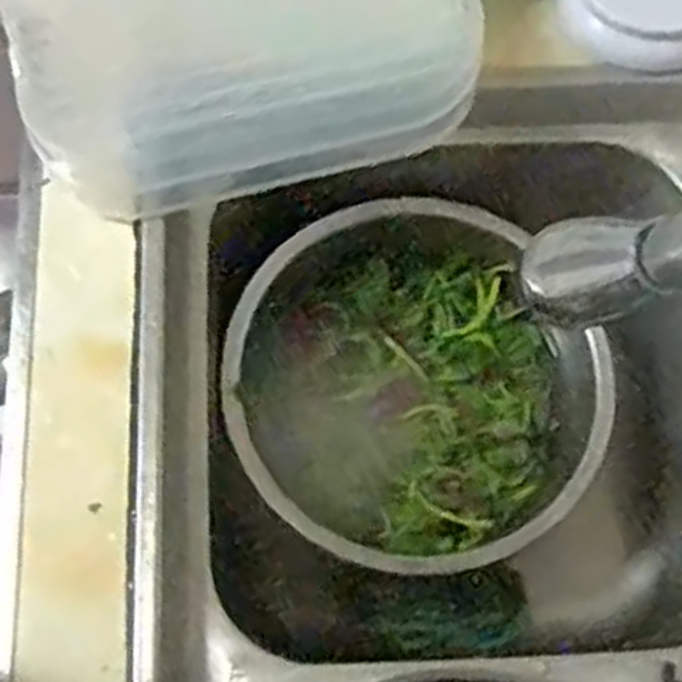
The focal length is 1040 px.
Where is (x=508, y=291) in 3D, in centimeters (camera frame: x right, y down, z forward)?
(13.2, -3.9, 81.9)

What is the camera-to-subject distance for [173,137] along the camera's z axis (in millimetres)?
653

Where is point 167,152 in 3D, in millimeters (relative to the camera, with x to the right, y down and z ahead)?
(-110, -120, 656)

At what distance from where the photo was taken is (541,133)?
0.753 m

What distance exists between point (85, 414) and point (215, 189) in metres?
0.169

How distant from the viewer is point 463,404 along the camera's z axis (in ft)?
2.594

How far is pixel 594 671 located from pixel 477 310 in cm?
29.0

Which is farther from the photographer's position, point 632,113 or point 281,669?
point 632,113

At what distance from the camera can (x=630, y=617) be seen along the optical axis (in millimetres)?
790

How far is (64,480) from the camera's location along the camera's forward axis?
0.632 metres

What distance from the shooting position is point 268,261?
0.761 meters

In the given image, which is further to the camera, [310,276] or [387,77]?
[310,276]

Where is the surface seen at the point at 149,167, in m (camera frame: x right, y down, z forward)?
(-0.122, -0.110, 0.659)

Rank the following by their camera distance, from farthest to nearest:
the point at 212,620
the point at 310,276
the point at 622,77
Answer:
1. the point at 310,276
2. the point at 622,77
3. the point at 212,620

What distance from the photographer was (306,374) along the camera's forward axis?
80.5cm

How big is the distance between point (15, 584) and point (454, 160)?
0.423 m

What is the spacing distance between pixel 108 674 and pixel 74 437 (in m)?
0.144

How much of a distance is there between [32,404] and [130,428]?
2.70 inches

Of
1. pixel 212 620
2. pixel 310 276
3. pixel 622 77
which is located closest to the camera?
pixel 212 620

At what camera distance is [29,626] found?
60.4 cm

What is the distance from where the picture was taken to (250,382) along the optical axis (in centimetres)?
79.3

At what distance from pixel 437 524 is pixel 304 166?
0.269 meters
